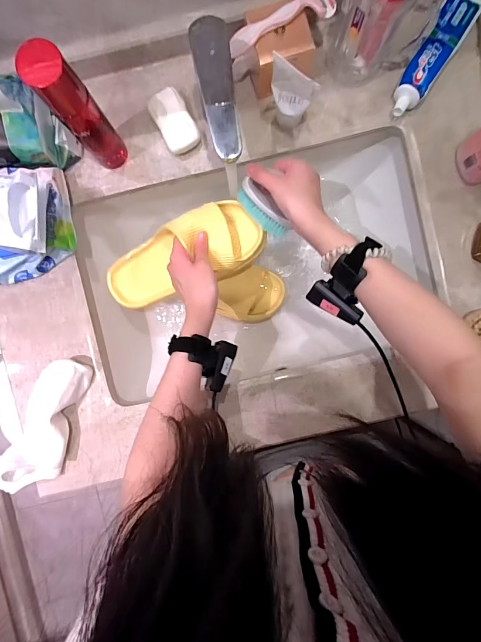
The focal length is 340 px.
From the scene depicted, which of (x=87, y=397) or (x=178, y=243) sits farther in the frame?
(x=87, y=397)

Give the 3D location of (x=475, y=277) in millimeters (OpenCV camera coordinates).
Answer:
(343, -62, 494)

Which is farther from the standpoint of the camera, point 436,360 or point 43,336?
point 43,336

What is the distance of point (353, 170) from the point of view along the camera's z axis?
2.027ft

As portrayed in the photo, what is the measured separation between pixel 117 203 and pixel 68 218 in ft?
0.452

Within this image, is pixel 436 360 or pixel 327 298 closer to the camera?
pixel 436 360

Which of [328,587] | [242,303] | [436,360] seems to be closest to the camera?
[328,587]

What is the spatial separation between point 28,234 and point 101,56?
272 mm

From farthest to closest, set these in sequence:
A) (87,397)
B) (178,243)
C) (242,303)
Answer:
(242,303) > (87,397) > (178,243)

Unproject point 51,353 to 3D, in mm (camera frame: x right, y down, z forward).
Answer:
(-282, 49, 507)

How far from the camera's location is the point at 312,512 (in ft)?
0.994

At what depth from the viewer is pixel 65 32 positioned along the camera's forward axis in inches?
17.66

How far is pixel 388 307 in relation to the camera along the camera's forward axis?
339mm

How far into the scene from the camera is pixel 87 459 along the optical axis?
0.510 m

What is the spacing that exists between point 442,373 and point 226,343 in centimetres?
26.2

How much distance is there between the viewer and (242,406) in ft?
1.644

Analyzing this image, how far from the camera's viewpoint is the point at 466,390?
284 millimetres

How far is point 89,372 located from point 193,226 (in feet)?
0.840

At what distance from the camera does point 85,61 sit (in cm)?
49.0

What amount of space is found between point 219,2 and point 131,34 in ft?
0.394

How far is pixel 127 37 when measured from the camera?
46.2 cm

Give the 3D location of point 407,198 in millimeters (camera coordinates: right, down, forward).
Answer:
(269, -195, 549)

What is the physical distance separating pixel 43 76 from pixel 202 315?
287 millimetres
